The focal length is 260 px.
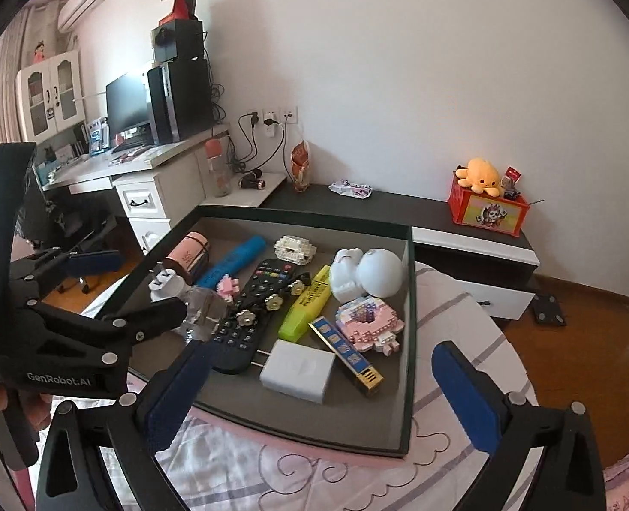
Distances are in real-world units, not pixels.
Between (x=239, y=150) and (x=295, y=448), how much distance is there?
1.344 metres

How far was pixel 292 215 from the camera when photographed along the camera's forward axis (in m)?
0.311

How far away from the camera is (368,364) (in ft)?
0.617

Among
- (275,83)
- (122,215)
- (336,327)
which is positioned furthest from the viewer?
(122,215)

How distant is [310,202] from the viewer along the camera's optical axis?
1.108m

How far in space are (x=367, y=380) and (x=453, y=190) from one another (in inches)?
43.75

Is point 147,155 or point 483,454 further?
point 147,155

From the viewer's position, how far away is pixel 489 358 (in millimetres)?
198

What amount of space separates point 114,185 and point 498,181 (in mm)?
1595

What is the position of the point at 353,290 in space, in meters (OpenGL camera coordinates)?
(0.036, -0.032, -0.239)

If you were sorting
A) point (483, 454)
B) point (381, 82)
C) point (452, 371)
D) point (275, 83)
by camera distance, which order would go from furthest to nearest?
point (275, 83), point (381, 82), point (483, 454), point (452, 371)

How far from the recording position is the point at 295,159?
1089 mm

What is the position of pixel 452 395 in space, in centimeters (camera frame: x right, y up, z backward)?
(5.6, -5.6, -8.6)

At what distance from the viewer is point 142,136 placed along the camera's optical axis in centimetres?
119.0

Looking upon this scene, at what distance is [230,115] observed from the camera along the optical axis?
1149 millimetres

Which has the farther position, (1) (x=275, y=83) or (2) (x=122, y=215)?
(2) (x=122, y=215)

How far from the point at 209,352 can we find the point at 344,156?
46.23 inches

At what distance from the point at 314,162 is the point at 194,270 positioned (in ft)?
3.424

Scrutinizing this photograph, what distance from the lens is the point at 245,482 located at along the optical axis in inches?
5.21

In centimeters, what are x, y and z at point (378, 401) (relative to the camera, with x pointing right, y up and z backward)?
(5.0, -11.3, -18.0)

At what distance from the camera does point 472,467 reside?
0.123m

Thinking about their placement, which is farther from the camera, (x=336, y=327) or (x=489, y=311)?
(x=489, y=311)

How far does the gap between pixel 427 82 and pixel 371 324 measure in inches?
42.54
